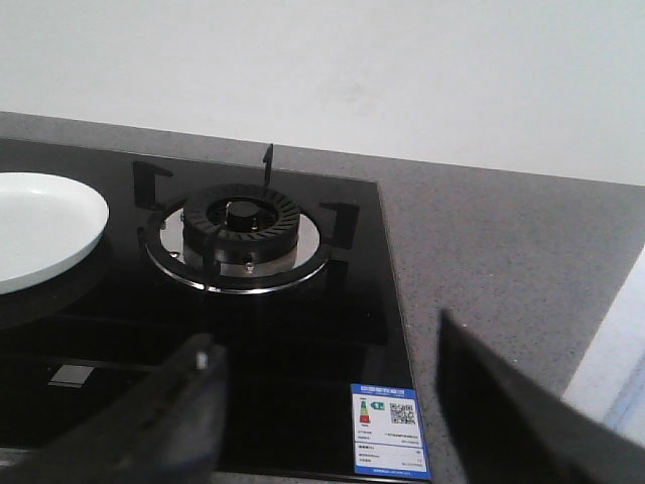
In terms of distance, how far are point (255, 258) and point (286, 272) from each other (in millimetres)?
31

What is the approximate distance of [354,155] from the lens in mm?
724

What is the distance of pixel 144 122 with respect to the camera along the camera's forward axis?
2.354ft

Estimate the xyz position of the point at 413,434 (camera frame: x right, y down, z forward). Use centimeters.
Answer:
(6.0, 13.0, 31.9)

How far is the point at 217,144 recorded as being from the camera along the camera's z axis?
27.67 inches

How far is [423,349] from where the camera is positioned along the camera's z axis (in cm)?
39.7

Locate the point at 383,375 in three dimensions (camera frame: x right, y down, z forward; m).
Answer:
(0.046, 0.104, 0.358)

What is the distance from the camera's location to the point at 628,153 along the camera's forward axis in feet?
2.440

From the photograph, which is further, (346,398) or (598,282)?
(598,282)

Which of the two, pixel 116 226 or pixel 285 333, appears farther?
pixel 116 226

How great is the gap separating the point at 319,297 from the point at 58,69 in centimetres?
51.3

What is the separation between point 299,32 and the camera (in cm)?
64.9

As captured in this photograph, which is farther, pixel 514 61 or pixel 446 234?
pixel 514 61

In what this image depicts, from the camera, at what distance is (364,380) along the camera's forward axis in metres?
0.351

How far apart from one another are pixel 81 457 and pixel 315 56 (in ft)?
2.147

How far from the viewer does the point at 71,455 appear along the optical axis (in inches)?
2.69

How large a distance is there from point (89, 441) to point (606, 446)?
72 millimetres

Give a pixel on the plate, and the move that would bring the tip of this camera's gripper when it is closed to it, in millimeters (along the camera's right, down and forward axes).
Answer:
(40, 230), offset (-251, -32, 330)
